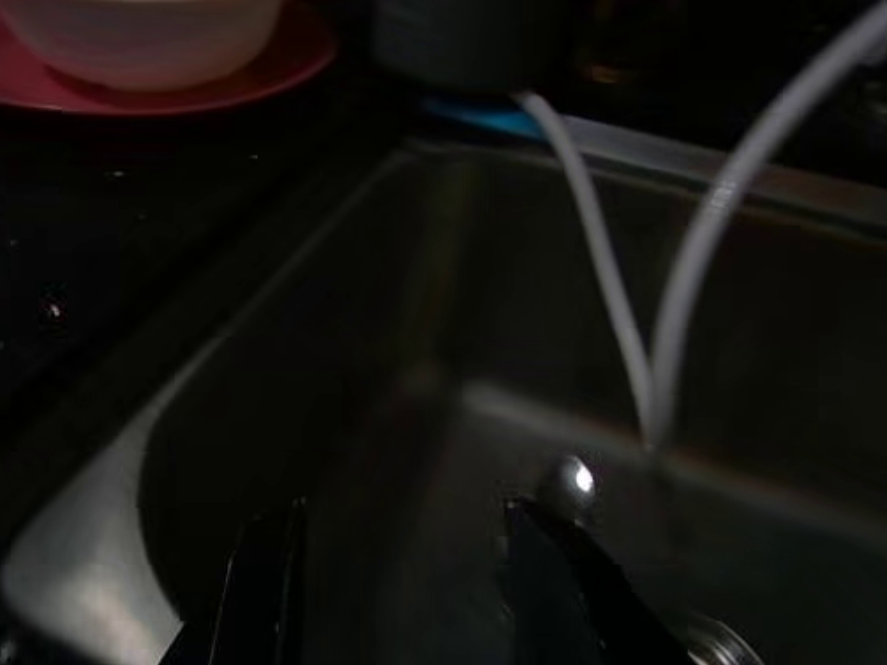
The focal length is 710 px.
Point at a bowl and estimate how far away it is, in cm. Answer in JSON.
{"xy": [131, 44], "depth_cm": 31.2}
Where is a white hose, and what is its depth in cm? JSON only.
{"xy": [633, 351], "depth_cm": 41.5}
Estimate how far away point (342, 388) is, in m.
0.434
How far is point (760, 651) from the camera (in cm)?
43.2
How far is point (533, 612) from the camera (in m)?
0.095
